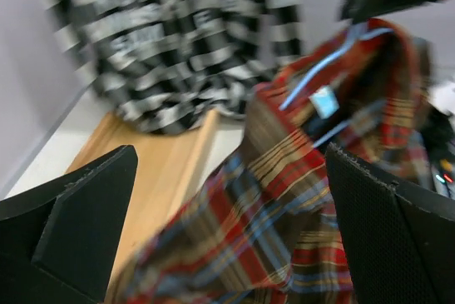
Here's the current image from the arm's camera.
Where in the image can you see any shirt?
=> (287, 186)
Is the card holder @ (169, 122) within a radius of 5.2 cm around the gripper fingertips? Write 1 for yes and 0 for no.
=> The camera can't see the card holder from here.
